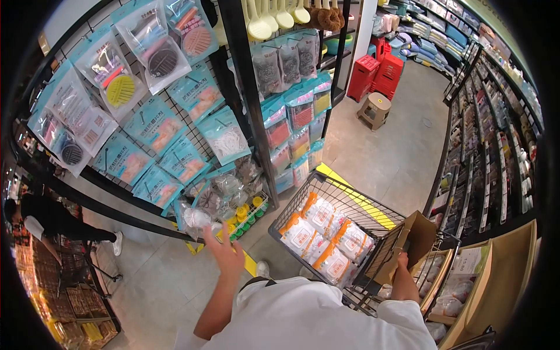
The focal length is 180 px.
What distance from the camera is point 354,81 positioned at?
1696mm

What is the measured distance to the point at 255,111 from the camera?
515mm

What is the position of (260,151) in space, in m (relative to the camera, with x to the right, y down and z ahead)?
(-0.057, -0.092, 0.732)

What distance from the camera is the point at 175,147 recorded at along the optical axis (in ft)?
1.619

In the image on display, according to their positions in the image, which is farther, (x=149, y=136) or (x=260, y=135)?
(x=260, y=135)

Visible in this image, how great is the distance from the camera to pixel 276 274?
3.966 feet

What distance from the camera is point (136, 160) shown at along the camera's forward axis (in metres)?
0.396

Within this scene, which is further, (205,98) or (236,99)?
(236,99)

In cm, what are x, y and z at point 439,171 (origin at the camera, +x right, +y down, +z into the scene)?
(178.8, -2.2, 132.7)

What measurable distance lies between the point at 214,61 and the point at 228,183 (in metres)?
0.465

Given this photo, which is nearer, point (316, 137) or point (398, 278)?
point (398, 278)

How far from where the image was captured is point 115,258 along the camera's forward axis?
3.707ft

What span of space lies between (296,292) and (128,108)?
569 mm

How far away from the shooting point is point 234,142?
0.609m

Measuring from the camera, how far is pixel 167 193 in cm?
54.0

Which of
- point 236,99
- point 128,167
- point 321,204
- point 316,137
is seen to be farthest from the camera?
point 316,137

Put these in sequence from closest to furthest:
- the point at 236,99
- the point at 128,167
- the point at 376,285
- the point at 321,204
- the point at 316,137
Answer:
the point at 128,167 < the point at 236,99 < the point at 376,285 < the point at 321,204 < the point at 316,137

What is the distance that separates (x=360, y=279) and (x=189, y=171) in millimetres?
833

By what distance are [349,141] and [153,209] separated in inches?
63.19

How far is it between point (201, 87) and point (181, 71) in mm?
155

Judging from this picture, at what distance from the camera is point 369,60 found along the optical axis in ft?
4.901

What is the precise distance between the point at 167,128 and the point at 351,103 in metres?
2.016

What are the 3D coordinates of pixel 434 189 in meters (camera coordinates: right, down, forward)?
(1.649, 0.163, 1.288)
